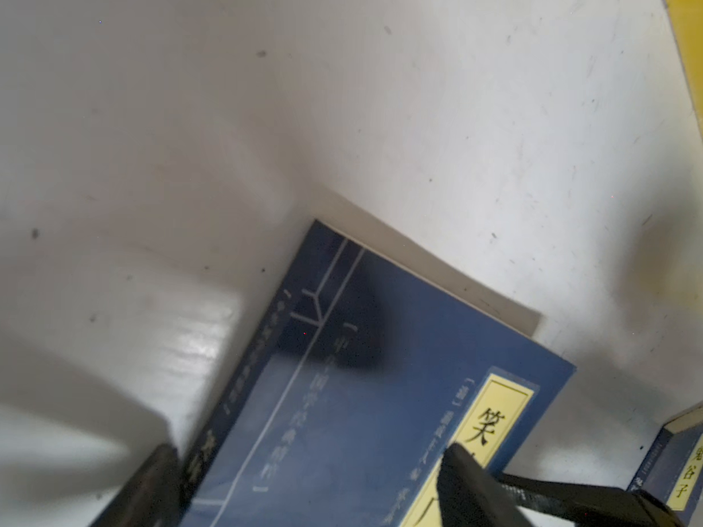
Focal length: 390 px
Would a coin placed midway between the book at (377, 371) and the yellow label at (500, 402) be on the right of the yellow label at (500, 402) in the photo?
[1] yes
[2] no
-> [2]
To touch the yellow label at (500, 402) and then the book at (377, 371), should the gripper travel to the right or left?
[1] right
[2] left
-> [2]
